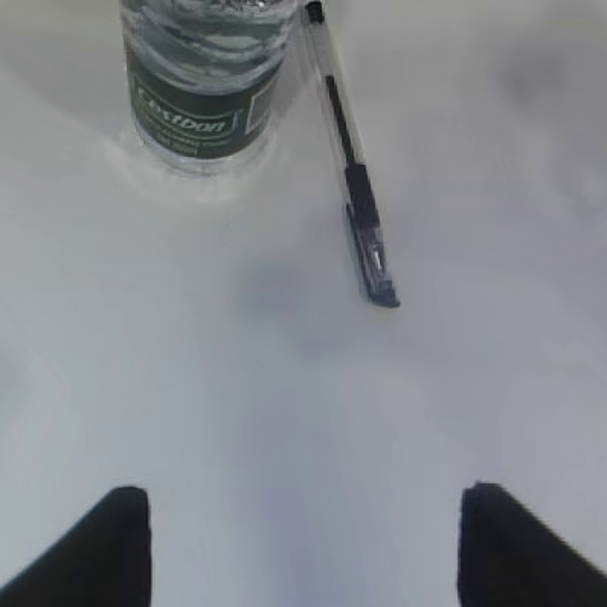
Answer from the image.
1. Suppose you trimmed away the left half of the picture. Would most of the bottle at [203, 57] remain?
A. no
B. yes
A
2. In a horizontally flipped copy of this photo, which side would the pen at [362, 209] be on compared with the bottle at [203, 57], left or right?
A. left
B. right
A
